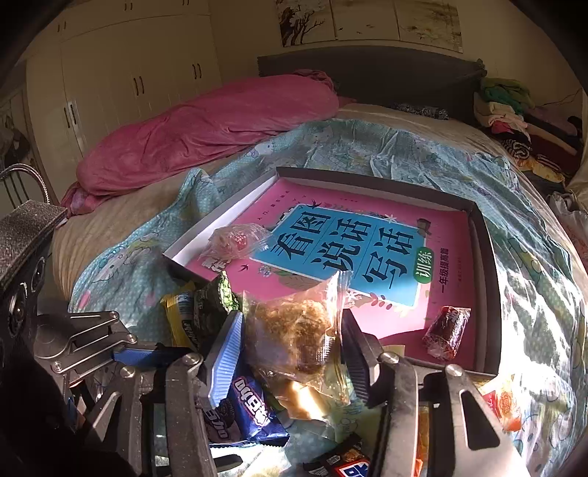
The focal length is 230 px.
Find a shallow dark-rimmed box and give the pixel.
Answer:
[491, 278]

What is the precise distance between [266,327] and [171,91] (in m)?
2.74

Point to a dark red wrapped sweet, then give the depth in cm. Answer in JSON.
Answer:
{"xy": [445, 331], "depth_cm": 11.5}

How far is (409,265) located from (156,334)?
0.25m

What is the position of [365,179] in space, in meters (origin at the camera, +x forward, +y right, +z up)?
(0.287, 0.102, 0.107)

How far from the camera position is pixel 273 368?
0.10 m

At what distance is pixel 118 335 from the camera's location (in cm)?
11.7

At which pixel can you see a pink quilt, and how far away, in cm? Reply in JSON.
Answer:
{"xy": [201, 124], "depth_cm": 55.9}

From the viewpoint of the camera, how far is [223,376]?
0.258 feet

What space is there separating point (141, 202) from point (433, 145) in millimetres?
725

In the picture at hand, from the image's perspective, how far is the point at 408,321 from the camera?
0.15 m

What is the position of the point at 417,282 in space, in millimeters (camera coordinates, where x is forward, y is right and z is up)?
(178, 112, -23)

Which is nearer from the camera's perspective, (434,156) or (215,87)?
(434,156)

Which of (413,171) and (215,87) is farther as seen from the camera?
(215,87)

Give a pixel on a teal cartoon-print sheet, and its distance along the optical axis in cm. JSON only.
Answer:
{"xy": [368, 146], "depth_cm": 47.9}

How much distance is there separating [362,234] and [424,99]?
1879mm

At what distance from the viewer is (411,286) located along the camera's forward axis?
0.18 metres

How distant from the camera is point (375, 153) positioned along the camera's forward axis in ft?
1.49

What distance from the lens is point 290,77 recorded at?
730 millimetres

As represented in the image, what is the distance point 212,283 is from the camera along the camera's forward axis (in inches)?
5.81

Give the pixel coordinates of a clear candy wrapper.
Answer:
(234, 237)

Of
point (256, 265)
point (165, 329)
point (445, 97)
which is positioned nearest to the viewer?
point (165, 329)
